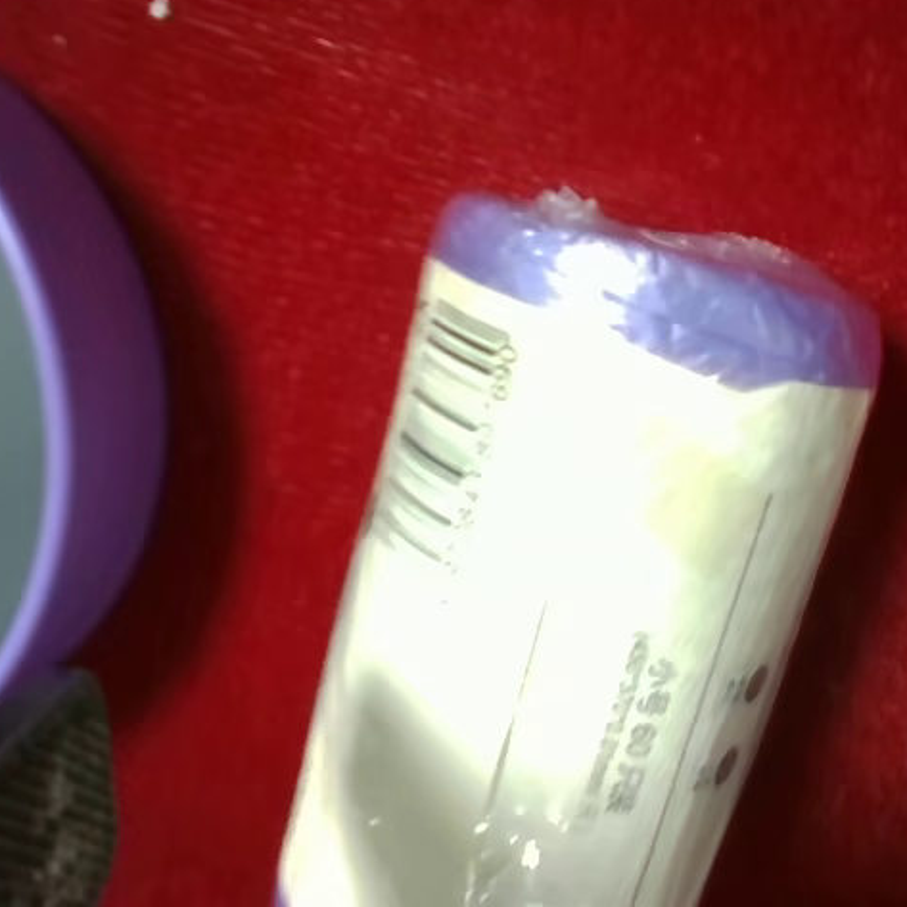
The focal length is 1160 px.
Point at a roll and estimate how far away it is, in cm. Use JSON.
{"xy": [629, 417], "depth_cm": 13.7}
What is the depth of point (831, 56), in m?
0.184
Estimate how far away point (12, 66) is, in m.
0.216
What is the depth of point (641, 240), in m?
0.136
